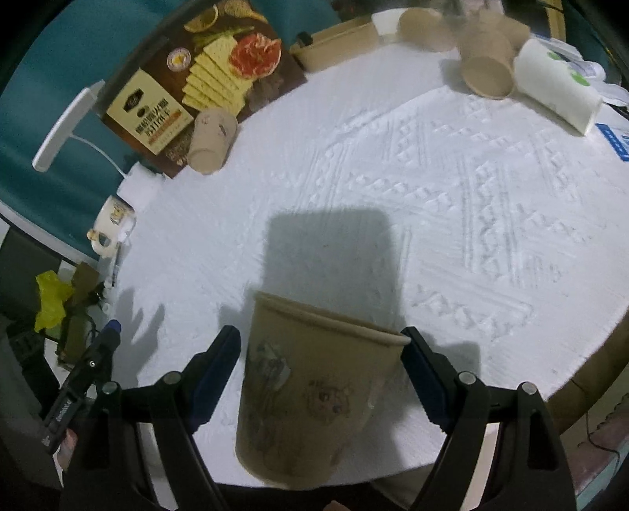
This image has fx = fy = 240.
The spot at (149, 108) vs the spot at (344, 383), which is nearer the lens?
spot at (344, 383)

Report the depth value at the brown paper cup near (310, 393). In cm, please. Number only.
8.2

